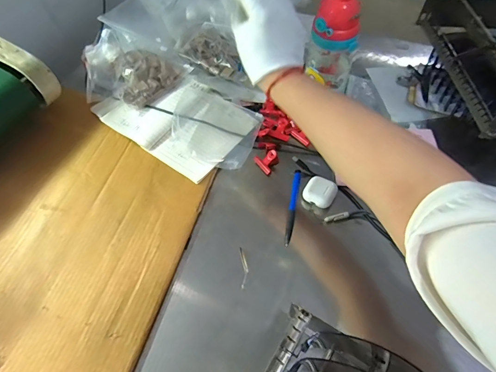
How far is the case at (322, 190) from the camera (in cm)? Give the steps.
Edges: (305, 185), (334, 198)
True size across the line of sight ≈ 4.8 cm
Size in the image = √((334 - 305)² + (198 - 185)²) = 32 px
Focal length ≈ 350 px
Depth = focal length × true size / size in the image = 350 × 4.8 / 32 = 52.5 cm
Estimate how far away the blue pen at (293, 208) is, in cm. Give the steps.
Edges: (298, 169), (287, 246)
True size across the line of sight ≈ 11.6 cm
Size in the image = √((298 - 287)² + (246 - 169)²) = 78 px
Depth = focal length × true size / size in the image = 350 × 11.6 / 78 = 52.1 cm
